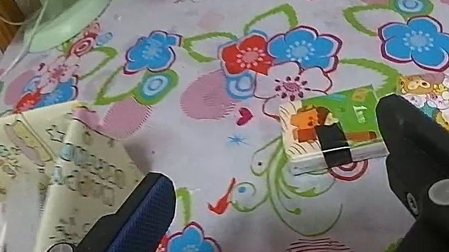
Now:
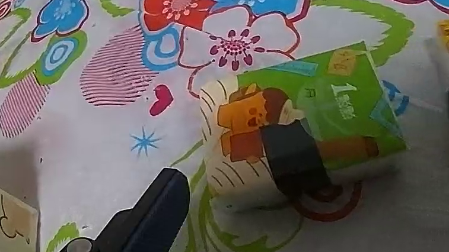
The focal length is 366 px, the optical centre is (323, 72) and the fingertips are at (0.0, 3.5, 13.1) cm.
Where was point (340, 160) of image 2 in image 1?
[358, 142]
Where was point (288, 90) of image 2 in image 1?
[329, 108]
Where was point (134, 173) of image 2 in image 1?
[231, 158]
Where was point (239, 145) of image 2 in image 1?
[303, 135]
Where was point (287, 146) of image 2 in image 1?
[329, 136]
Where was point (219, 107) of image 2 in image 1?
[291, 115]
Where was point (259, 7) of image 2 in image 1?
[305, 63]
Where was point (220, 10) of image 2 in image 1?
[279, 63]
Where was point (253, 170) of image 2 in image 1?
[312, 146]
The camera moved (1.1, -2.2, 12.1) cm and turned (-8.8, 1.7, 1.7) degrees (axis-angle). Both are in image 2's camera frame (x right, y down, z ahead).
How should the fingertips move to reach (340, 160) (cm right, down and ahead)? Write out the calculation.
Same point in image 1: (358, 142)
Lens distortion: small
Without the rotation = (358, 142) rotated by (8.8, -1.7, -1.7) degrees = (348, 84)
Shift in y = 84 - 160 = -76 px
Pixels from centre = 84 - 72 = 12 px
Depth = (focal length * move down - pixels from centre * move ahead) / shift = (366 * (-2.2) - 12 * 12.1) / (-76) = (-805.2 - 145.2) / (-76) = -950.4 / (-76) = 12.5 cm
Right of the camera = (x - centre x) * depth / focal length = (340 - 323) * 12.5 / 366 = 0.6 cm
Down from the camera = (y - centre y) * depth / focal length = (160 - 72) * 12.5 / 366 = 3.0 cm
Offset = (right, down, depth) - fingertips = (0.6, 3.0, 12.5) - (0.0, 3.5, 13.1) = (0.6, -0.5, -0.6) cm
Is that point where the fingertips would close? yes
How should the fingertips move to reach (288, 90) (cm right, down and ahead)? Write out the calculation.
Same point in image 1: (329, 108)
Lens distortion: small
Without the rotation = (329, 108) rotated by (8.8, -1.7, -1.7) degrees = (318, 52)
Shift in y = 52 - 90 = -38 px
Pixels from centre = 52 - 72 = -20 px
Depth = (focal length * move down - pixels from centre * move ahead) / shift = (366 * (-2.2) - (-20) * 12.1) / (-38) = (-805.2 - (-242)) / (-38) = -563.2 / (-38) = 14.8 cm
Right of the camera = (x - centre x) * depth / focal length = (288 - 323) * 14.8 / 366 = -1.4 cm
Down from the camera = (y - centre y) * depth / focal length = (90 - 72) * 14.8 / 366 = 0.7 cm
Offset = (right, down, depth) - fingertips = (-1.4, 0.7, 14.8) - (0.0, 3.5, 13.1) = (-1.4, -2.8, 1.7) cm
Is that point where the fingertips would close? no
